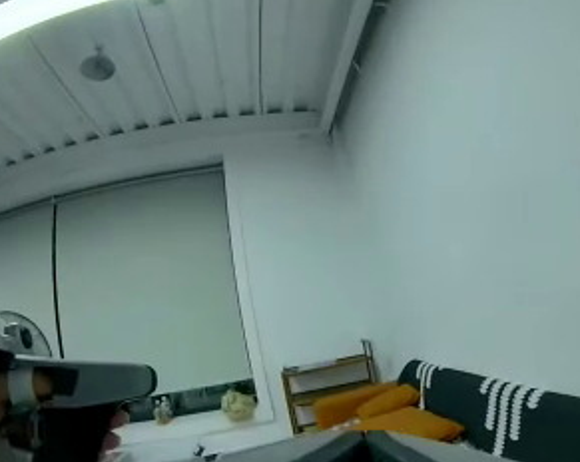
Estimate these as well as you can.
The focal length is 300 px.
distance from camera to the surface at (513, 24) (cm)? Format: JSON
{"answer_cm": 73.7}
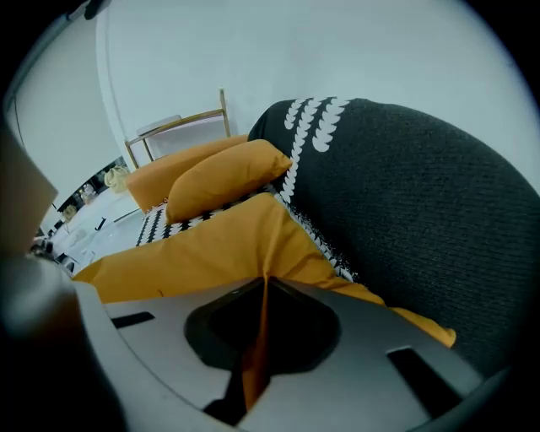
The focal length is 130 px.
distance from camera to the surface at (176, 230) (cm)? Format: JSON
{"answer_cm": 31.0}
